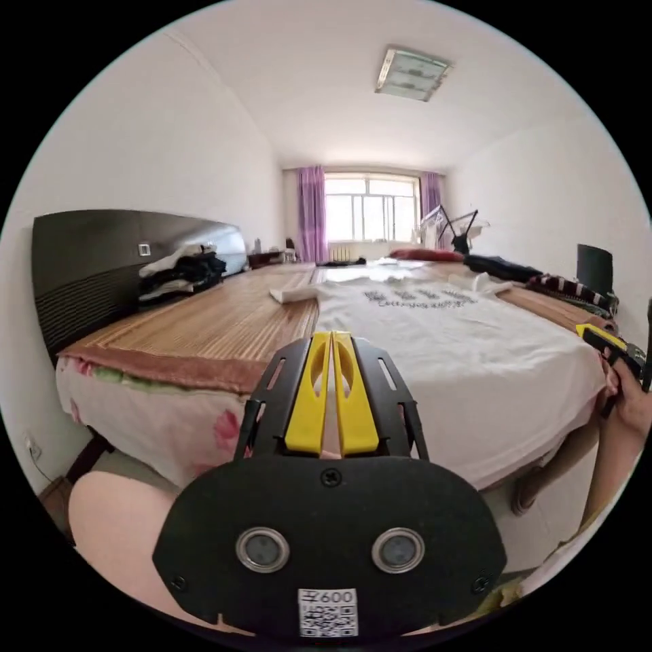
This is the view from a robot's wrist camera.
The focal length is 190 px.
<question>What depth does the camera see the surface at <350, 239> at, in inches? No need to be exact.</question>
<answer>197 in</answer>
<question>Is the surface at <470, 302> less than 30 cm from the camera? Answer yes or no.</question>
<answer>No</answer>
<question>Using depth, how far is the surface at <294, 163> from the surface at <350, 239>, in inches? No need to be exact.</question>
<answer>104 in</answer>
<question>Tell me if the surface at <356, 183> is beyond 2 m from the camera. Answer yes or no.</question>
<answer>Yes</answer>
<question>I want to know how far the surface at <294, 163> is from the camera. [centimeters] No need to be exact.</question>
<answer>380 cm</answer>
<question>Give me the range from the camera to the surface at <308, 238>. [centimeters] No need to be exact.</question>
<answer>475 cm</answer>
